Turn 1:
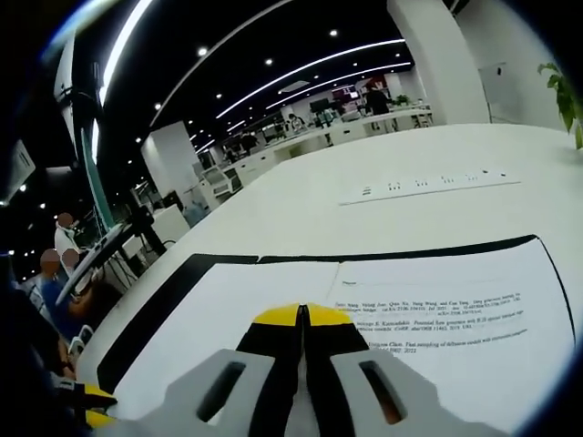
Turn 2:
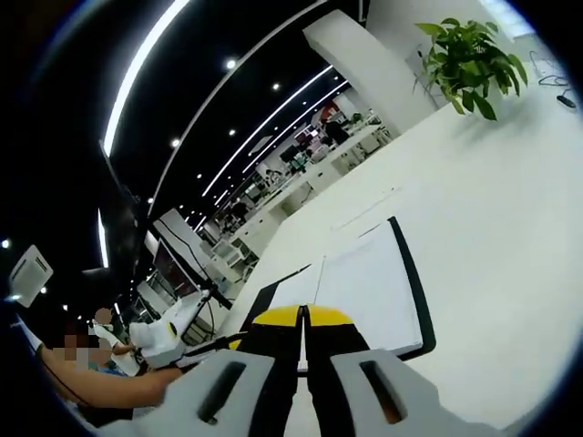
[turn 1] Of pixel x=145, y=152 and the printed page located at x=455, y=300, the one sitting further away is pixel x=145, y=152.
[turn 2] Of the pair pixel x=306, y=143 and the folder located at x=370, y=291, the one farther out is pixel x=306, y=143.
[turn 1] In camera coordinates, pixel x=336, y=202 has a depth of 0.29 metres.
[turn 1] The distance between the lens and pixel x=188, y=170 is 4.01 metres.
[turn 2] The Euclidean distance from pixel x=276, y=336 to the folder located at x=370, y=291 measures 0.25 metres.
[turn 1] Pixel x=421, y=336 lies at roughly 0.07 metres from the camera.
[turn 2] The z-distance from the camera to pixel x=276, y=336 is 0.07 metres.
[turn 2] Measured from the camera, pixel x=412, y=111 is 2.01 metres away.
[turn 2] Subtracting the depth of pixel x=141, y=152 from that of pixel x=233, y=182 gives 3.63 metres.
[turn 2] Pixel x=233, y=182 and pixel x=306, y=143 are 2.69 metres apart.
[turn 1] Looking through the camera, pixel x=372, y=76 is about 4.80 metres away.
